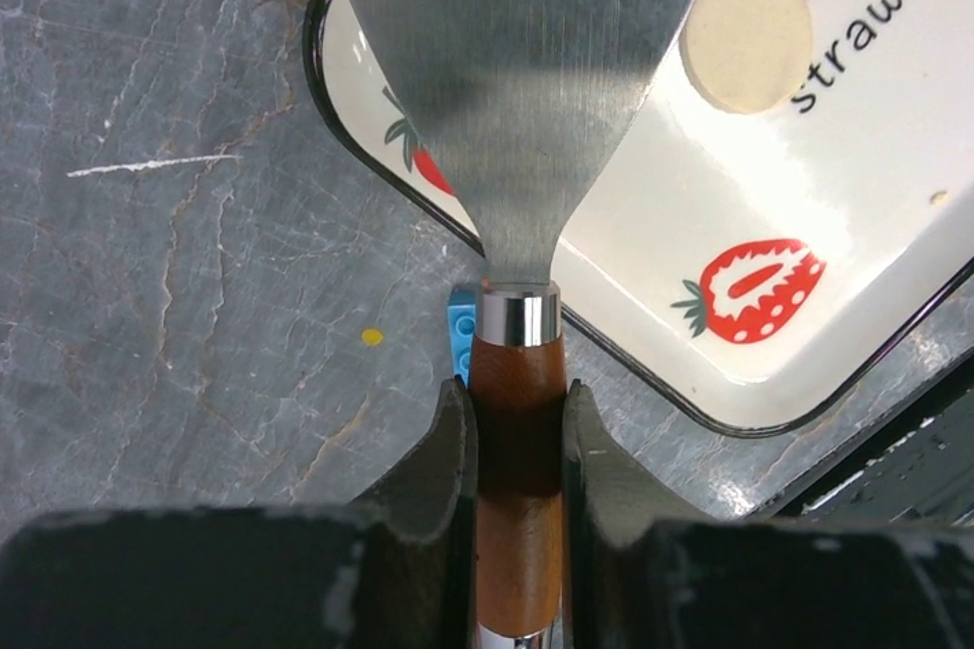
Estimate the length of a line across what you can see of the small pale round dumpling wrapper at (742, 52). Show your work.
True size ≈ 5.1 cm
Edge pixels: (682, 52), (811, 52)
Size in the image = 811 - 682 = 129 px
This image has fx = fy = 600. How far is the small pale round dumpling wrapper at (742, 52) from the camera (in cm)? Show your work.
Distance from the camera = focal length * true size / size in the image = 600 * 5.1 / 129 = 23.7 cm
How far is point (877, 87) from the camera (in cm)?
23.2
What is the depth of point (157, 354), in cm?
26.3
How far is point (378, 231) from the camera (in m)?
0.25
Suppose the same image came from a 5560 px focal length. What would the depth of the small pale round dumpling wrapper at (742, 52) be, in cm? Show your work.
Distance from the camera = focal length * true size / size in the image = 5560 * 5.1 / 129 = 219.8 cm
